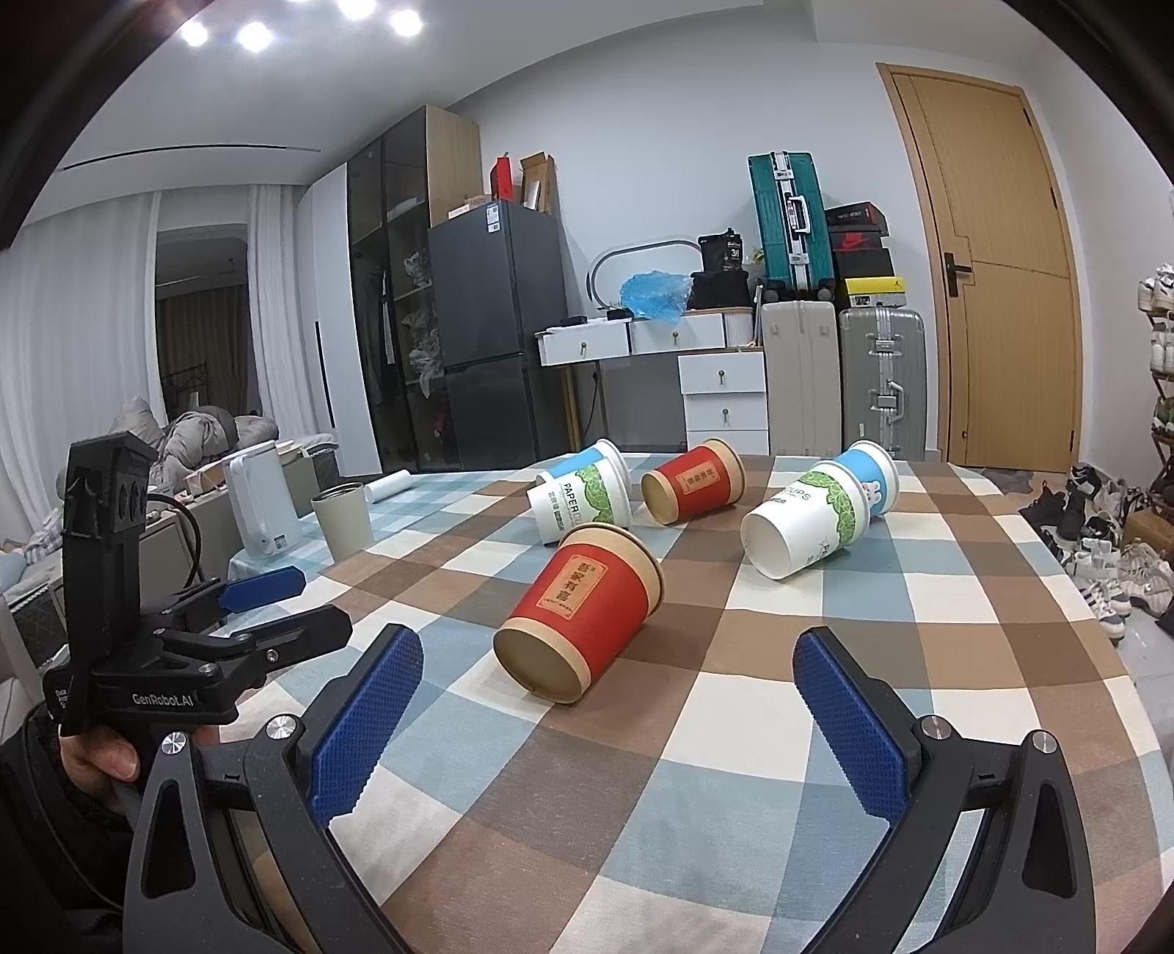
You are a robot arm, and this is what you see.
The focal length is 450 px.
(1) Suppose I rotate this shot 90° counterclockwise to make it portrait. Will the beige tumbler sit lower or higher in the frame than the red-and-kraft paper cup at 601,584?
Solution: lower
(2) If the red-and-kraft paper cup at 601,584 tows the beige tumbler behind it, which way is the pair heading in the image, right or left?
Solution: right
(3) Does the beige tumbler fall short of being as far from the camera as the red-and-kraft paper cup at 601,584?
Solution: no
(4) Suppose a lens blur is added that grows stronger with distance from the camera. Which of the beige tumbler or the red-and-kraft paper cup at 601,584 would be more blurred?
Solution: the beige tumbler
